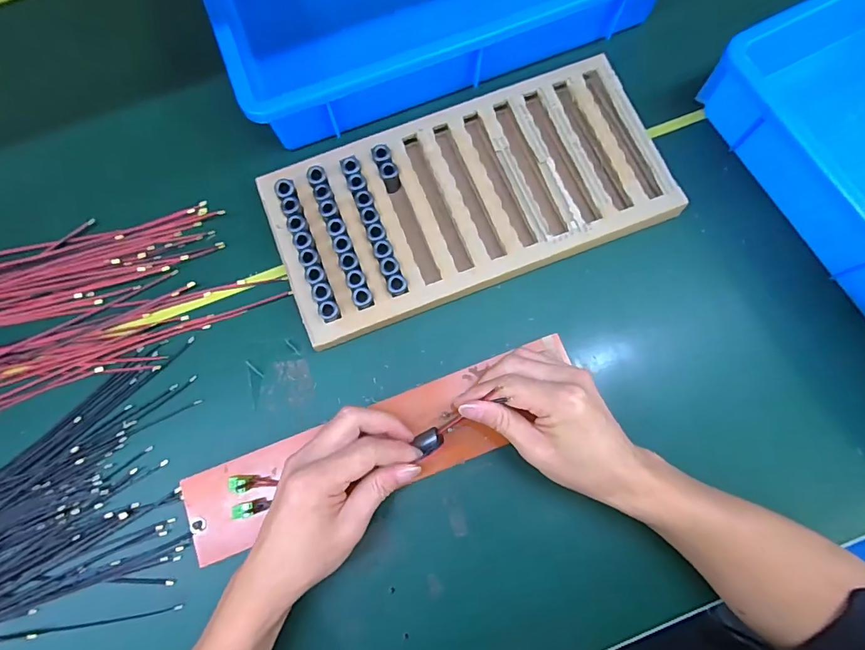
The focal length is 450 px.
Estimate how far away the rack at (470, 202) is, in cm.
42.2
